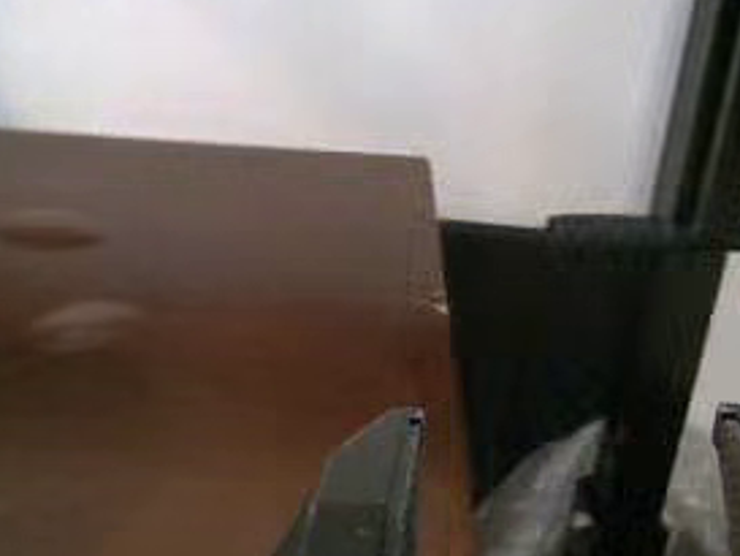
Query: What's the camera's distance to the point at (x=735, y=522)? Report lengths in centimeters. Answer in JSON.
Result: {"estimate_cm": 10.2}
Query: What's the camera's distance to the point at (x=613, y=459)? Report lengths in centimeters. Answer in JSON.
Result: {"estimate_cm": 86.5}
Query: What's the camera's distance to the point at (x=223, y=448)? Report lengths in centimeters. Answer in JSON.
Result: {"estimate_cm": 34.5}
